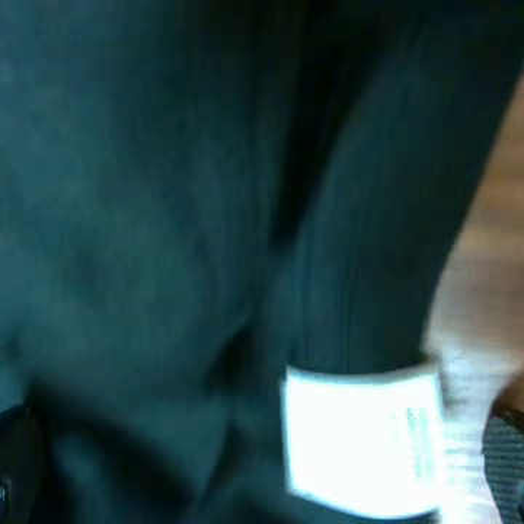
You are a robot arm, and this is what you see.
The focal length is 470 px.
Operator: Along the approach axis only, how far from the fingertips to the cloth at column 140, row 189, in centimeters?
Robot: 0.7 cm along the approach axis.
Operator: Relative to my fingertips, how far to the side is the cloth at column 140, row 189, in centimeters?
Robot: For the cloth at column 140, row 189: 2.1 cm left.
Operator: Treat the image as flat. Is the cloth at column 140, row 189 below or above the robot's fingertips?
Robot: In the image, the cloth at column 140, row 189 is above the robot's fingertips.
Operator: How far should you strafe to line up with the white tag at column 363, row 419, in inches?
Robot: Should be 0.8 in right.
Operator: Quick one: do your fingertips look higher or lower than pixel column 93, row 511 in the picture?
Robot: In the picture, the fingertips appear higher than pixel column 93, row 511.
